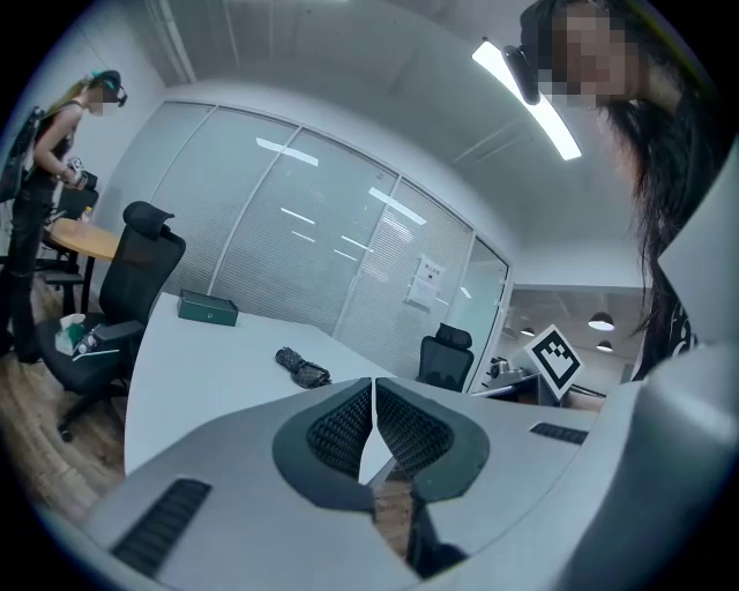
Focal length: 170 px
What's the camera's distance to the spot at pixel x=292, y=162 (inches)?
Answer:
44.9 in
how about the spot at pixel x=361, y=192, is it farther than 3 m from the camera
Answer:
nope
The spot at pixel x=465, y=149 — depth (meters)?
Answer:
1.600 m
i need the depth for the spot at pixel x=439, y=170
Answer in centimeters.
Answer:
156.1 cm
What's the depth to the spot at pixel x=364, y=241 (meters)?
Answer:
1.377 m
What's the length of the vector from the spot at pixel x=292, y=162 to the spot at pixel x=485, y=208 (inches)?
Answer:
84.6 in
